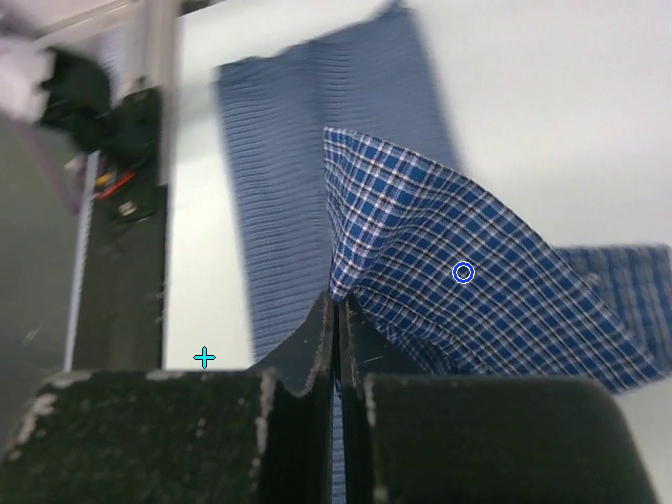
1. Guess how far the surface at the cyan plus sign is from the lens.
44.3 centimeters
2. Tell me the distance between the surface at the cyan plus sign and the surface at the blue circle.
36.6 centimeters
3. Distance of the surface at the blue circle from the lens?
15.3 centimeters
